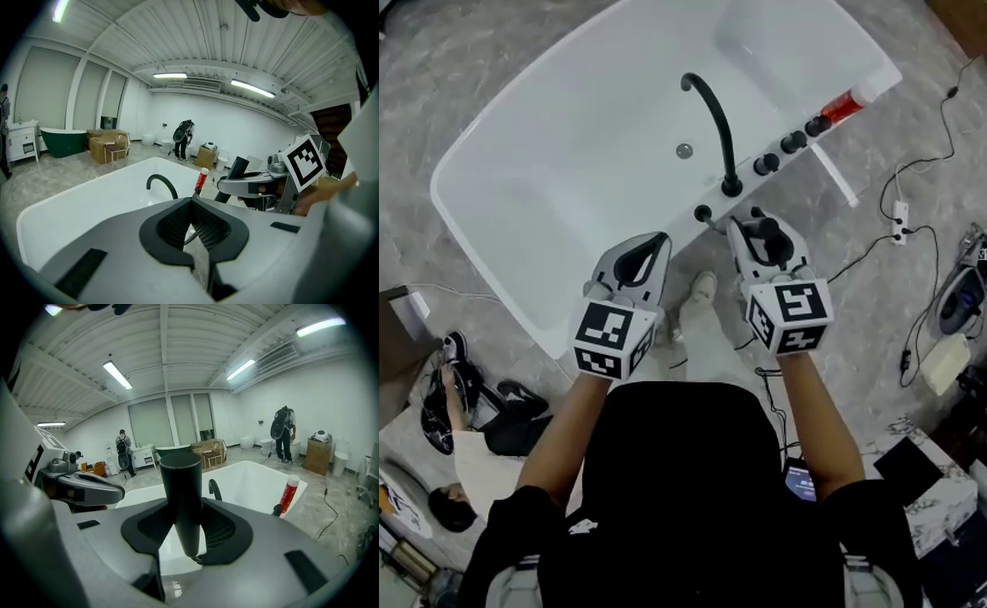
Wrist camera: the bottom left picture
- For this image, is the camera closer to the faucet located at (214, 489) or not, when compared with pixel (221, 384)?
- yep
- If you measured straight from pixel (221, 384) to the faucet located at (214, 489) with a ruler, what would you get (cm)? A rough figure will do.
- Straight line: 435 cm.
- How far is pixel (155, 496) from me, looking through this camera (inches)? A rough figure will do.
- The depth is 33 in.
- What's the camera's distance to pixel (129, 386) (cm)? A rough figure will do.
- 185 cm.
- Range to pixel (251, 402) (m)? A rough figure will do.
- Around 3.03 m.
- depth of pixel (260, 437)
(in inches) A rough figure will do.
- It's roughly 123 in from the lens.
